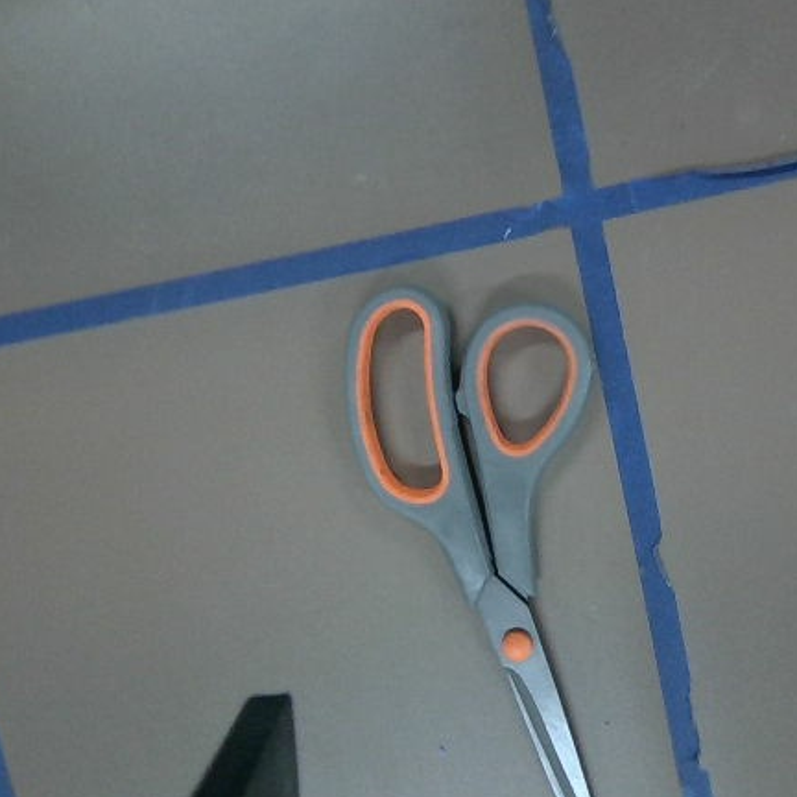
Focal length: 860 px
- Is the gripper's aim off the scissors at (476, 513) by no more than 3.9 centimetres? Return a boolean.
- True
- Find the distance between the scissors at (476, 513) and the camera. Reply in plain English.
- I'd estimate 27.4 centimetres.
